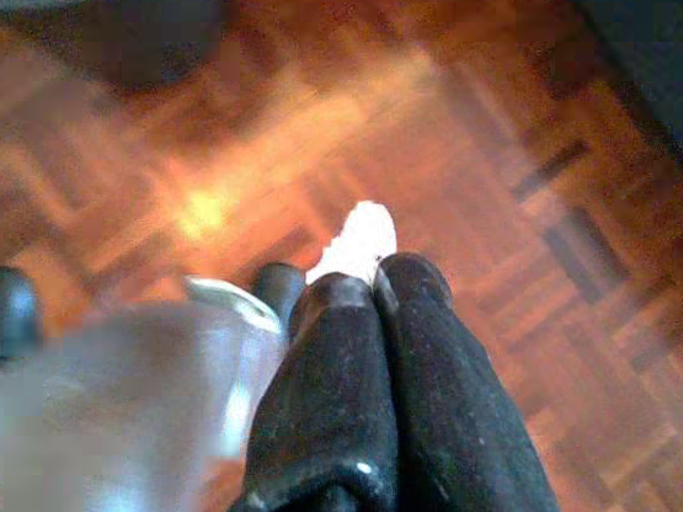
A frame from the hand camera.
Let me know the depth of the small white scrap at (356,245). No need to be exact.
The depth is 10 cm.

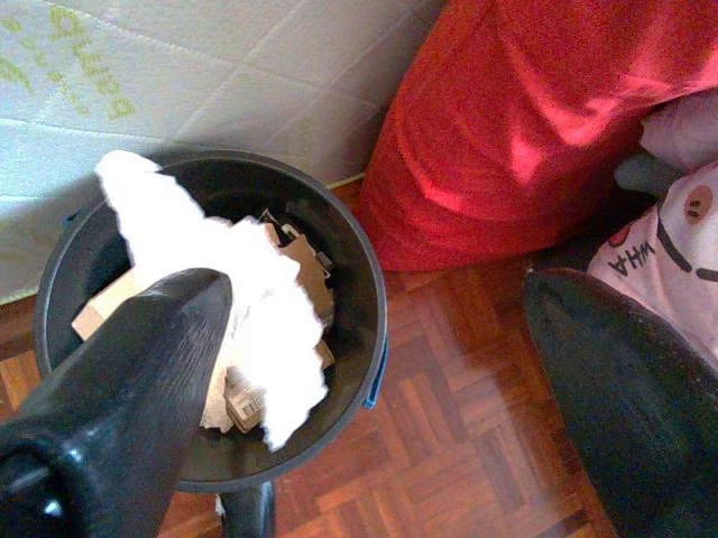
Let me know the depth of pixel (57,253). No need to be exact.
The depth is 39 cm.

